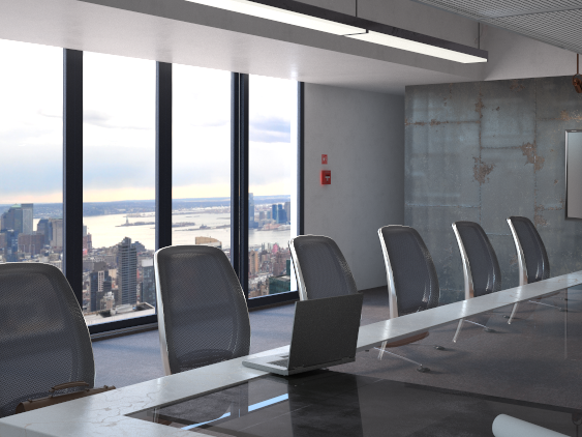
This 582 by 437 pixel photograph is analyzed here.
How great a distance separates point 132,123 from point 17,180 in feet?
4.68

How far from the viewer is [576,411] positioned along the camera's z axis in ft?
9.64

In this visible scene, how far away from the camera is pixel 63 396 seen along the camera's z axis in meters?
3.18

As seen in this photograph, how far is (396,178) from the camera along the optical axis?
41.1 ft

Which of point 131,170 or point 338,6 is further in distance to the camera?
point 131,170

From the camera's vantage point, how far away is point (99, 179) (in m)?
8.28

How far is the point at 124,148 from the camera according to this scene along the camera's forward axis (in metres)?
8.51

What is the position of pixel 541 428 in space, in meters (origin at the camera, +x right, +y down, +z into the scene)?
(0.67, 0.56, 2.49)

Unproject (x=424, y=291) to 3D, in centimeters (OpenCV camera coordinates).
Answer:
(83, 45, 577)

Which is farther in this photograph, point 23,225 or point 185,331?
point 23,225

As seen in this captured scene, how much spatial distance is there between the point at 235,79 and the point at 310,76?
813 millimetres

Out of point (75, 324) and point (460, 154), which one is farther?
point (460, 154)

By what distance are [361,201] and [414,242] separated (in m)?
5.98

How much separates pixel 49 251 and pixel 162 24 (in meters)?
2.49

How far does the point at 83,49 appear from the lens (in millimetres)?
7672

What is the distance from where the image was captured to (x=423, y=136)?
10767 mm

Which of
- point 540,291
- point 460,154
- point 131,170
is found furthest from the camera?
point 460,154

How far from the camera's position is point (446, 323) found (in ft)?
15.2

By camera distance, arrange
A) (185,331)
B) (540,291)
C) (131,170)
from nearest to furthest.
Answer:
(185,331)
(540,291)
(131,170)

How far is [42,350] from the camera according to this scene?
328cm

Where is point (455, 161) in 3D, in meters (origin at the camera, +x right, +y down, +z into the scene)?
(1.89, -0.66, 10.55)

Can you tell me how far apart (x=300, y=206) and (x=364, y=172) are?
1.46m

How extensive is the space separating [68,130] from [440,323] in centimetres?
447
